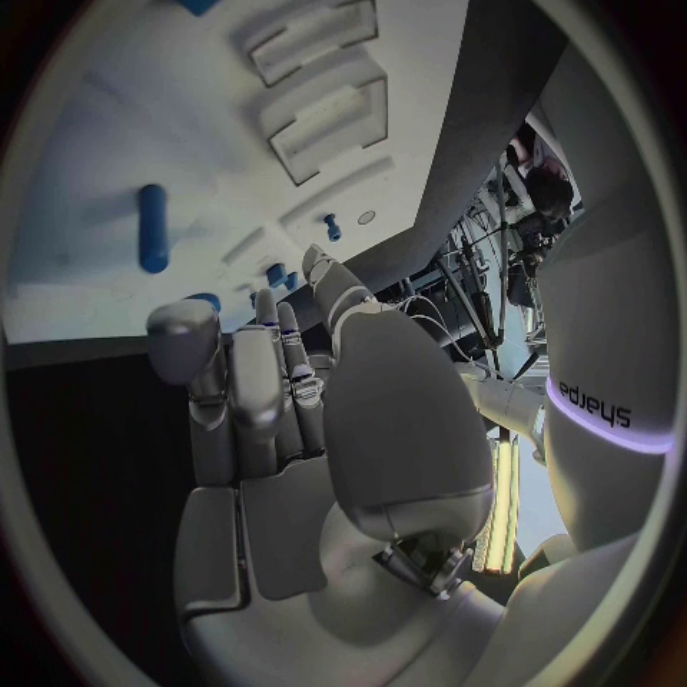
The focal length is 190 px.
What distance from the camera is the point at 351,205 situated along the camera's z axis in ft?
0.564

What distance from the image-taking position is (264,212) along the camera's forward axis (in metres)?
0.141

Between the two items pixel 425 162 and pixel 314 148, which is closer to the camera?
pixel 314 148

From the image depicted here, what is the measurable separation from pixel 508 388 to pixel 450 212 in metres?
0.357

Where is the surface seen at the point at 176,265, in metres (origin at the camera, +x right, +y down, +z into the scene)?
(-0.145, -0.056, 0.132)

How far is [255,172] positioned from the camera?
10.3cm

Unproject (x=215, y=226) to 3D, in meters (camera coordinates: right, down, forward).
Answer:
(-0.098, -0.074, 0.125)

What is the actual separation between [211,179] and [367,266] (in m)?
0.332

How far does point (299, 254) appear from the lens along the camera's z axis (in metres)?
0.219

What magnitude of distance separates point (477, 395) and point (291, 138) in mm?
542

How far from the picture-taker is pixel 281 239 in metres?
0.180

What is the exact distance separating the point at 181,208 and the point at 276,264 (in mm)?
126

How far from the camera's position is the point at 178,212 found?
0.092 metres

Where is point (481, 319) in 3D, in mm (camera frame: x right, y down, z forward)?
(575, -75, 651)

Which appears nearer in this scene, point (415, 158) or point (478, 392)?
point (415, 158)

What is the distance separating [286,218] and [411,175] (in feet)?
0.432

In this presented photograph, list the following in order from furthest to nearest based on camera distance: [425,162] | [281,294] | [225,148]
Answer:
[281,294] > [425,162] > [225,148]

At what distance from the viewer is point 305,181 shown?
108mm

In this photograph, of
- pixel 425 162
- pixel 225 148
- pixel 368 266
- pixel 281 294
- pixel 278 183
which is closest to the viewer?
pixel 225 148

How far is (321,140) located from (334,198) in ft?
0.220

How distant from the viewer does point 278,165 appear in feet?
0.350

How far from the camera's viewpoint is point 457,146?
0.138m
